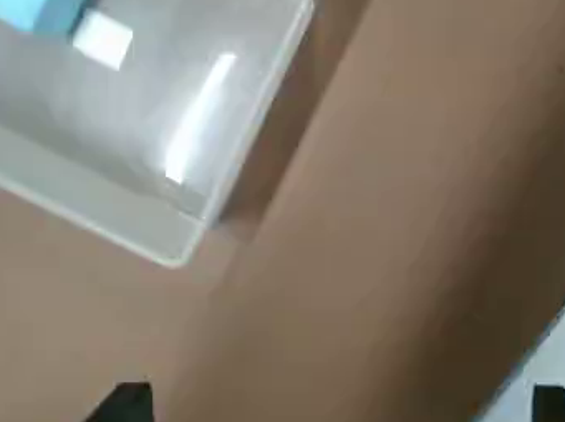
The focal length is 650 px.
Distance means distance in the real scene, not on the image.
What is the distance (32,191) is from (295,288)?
23.1 cm

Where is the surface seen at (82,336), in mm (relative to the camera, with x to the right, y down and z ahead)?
(-184, 117, 638)

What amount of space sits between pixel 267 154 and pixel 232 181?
0.041m

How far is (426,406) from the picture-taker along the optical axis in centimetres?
59.3

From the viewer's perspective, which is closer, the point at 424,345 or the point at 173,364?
the point at 424,345

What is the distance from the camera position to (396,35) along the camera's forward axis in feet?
1.759

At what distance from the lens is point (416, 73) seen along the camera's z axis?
0.539 meters

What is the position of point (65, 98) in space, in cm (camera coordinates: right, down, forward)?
(-18.9, -10.0, 59.6)

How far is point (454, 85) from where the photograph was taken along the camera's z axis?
535mm

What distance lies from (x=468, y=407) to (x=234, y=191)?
294 millimetres

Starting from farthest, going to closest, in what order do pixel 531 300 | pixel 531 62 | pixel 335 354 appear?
pixel 335 354, pixel 531 300, pixel 531 62

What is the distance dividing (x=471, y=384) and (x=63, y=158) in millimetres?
422

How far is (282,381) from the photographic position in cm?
61.3

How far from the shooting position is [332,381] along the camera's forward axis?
604 millimetres

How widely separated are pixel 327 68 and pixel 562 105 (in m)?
0.205

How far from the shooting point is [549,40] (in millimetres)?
513

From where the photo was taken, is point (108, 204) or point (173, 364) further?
point (173, 364)

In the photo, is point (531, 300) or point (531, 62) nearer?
point (531, 62)

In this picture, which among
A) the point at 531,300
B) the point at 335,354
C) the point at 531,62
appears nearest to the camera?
the point at 531,62

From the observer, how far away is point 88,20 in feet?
1.898

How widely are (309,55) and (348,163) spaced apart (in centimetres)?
9.9

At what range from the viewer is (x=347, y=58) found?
547mm

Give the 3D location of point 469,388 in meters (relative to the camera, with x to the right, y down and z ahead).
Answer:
(0.173, 0.165, 0.582)
